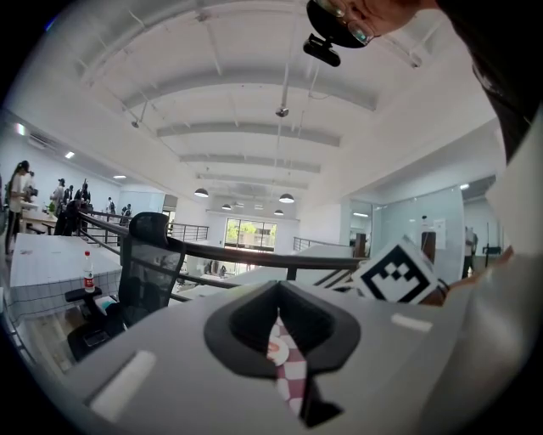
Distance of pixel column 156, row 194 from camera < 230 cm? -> no
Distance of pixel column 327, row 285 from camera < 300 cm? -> yes
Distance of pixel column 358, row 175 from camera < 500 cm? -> yes
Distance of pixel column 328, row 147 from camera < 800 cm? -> yes
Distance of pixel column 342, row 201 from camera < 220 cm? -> no
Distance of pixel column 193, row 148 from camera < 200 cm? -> no
